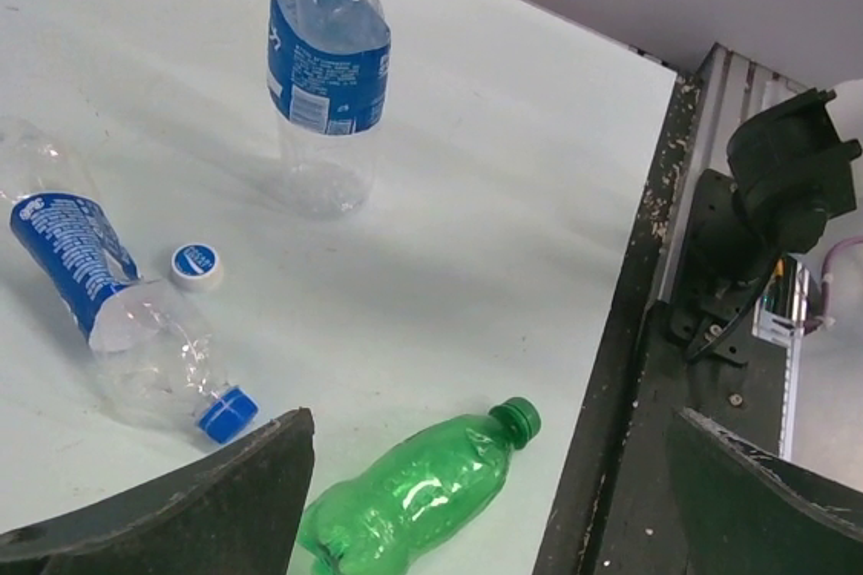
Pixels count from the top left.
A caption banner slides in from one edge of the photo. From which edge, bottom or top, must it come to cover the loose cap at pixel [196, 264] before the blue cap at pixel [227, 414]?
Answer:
top
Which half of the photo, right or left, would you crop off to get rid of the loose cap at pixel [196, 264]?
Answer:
left
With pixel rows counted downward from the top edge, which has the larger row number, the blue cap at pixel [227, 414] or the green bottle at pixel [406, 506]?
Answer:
the green bottle
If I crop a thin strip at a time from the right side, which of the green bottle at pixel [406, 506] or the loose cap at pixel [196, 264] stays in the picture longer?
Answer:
the loose cap
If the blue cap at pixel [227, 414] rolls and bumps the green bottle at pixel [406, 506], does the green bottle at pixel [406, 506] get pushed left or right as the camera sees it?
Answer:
right
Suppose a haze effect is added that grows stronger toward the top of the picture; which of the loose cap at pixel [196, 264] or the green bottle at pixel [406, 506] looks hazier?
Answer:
the loose cap
